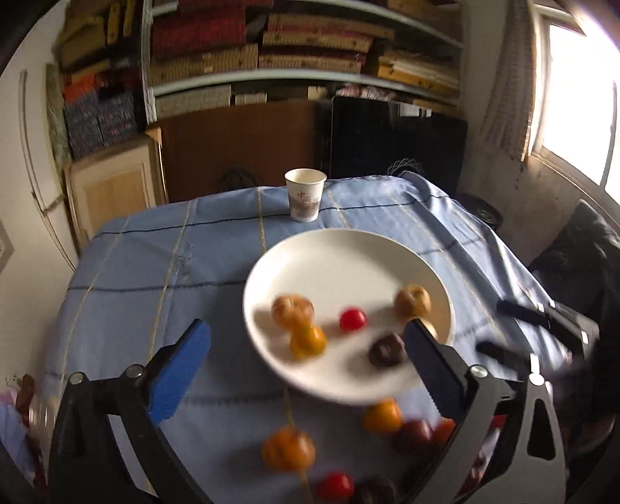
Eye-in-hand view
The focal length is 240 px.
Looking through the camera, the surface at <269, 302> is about 28.2 centimeters away.
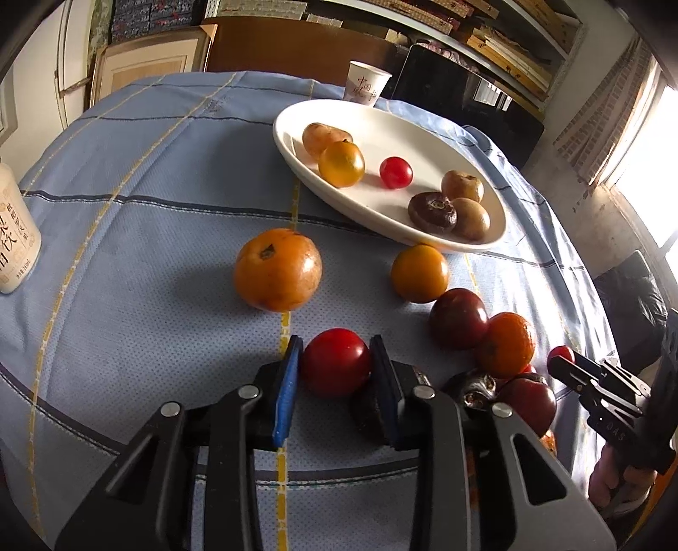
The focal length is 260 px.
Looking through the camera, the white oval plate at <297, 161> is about 16.7 centimeters away.
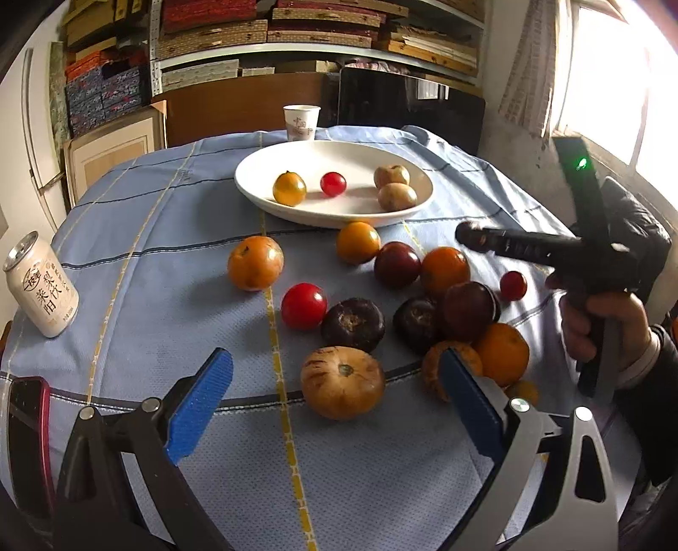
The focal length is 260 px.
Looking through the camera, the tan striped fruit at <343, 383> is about 12.9 centimeters away.
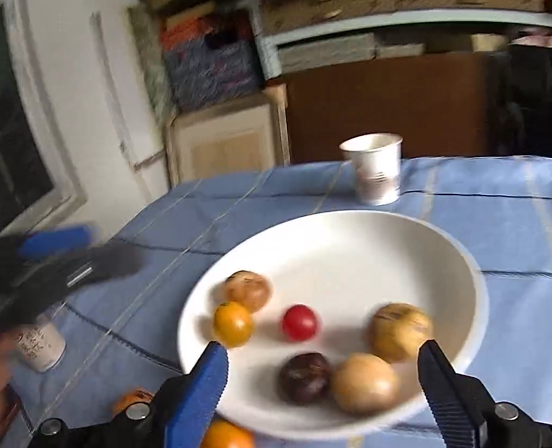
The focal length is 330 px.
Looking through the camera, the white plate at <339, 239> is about 35.8 centimeters away.
